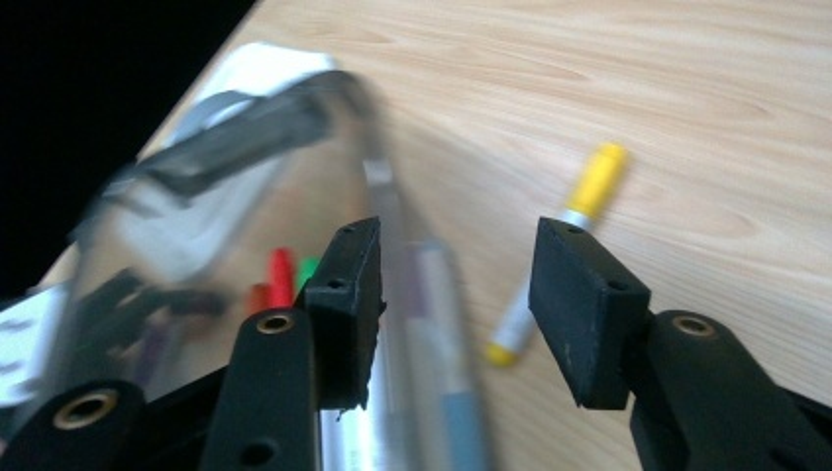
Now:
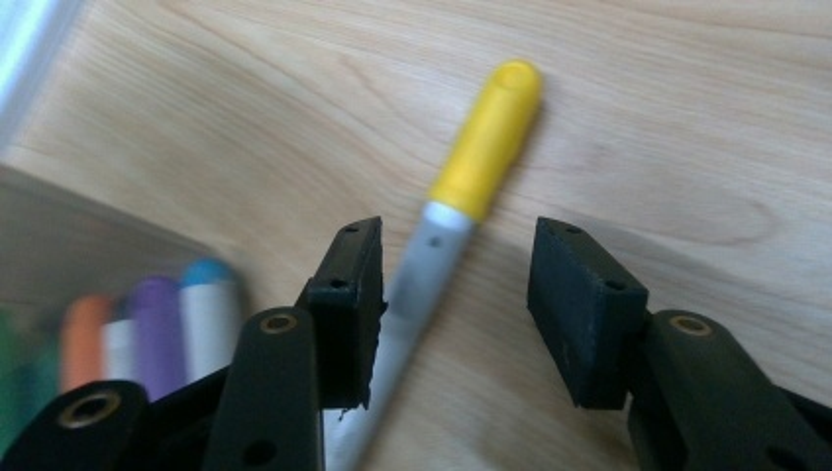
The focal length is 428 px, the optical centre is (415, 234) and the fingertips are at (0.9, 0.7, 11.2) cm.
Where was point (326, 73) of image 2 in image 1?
[495, 145]
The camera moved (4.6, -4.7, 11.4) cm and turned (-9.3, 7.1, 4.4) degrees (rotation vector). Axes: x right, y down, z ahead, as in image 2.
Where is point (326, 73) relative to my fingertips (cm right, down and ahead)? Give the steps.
Same point in image 1: (495, 145)
Lens distortion: small
Without the rotation = (495, 145) rotated by (9.3, -7.1, -4.4) degrees = (434, 67)
Shift in x = 434 − 326 = 108 px
Pixels from centre = 434 − 415 = 19 px
Depth = (focal length × move right − pixels from centre × move ahead) / shift = (428 × 4.6 − 19 × 11.4) / 108 = (1968.8 − 216.6) / 108 = 1752.2 / 108 = 16.2 cm
Right of the camera = (x − centre x) × depth / focal length = (326 − 415) × 16.2 / 428 = -3.4 cm
Down from the camera = (y − centre y) × depth / focal length = (73 − 234) × 16.2 / 428 = -6.1 cm
From the fingertips = (right, down, depth) − fingertips = (-3.4, -6.1, 16.2) − (0.9, 0.7, 11.2) = (-4.3, -6.8, 5.0) cm
Would closing now pinch that exact spot? no
